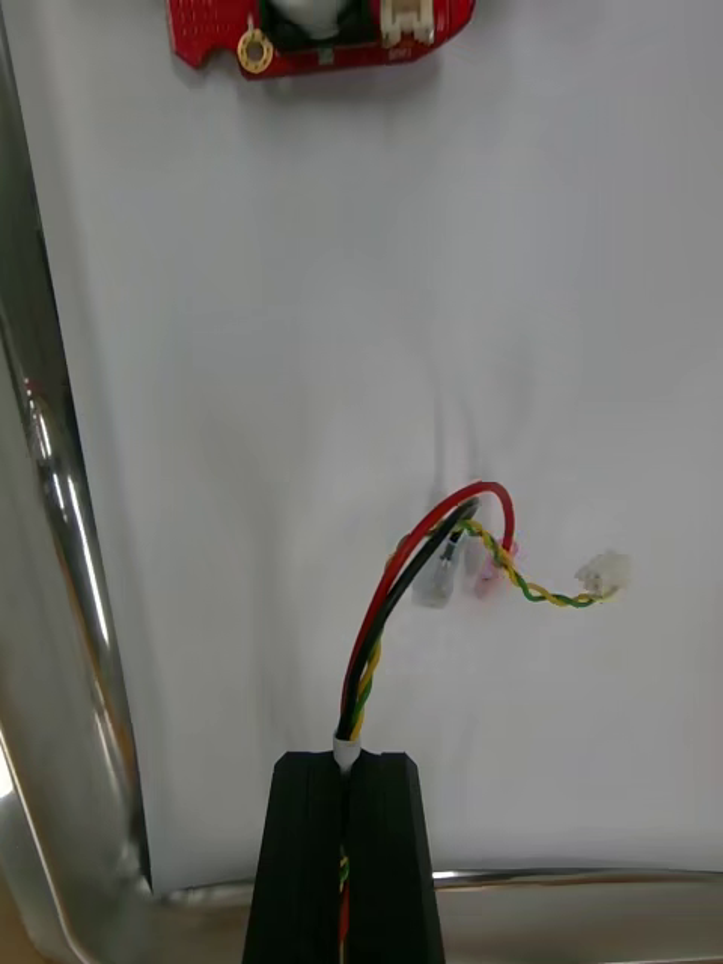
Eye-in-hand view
Measure the straight-line distance from the small white connector near [606, 574] to the metal tray near [71, 808]. (Unit: inches) Round it.
6 inches
How far away from the viewer does the small white connector near [606, 574] sit in inches? Round it.
6 inches
